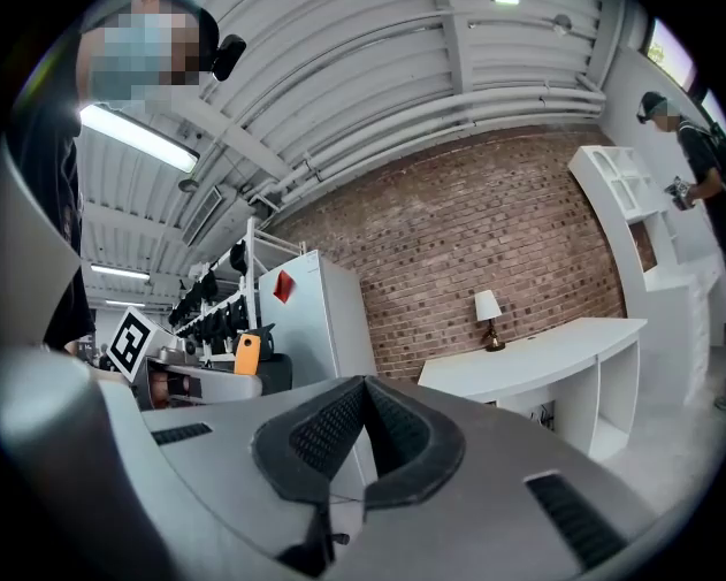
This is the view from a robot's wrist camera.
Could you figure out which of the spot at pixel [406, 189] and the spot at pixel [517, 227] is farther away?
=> the spot at pixel [406, 189]
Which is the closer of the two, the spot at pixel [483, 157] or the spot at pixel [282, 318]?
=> the spot at pixel [282, 318]
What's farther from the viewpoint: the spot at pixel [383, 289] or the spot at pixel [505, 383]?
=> the spot at pixel [383, 289]
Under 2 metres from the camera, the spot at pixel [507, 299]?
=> yes
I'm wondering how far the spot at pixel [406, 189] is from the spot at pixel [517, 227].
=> 0.981 metres
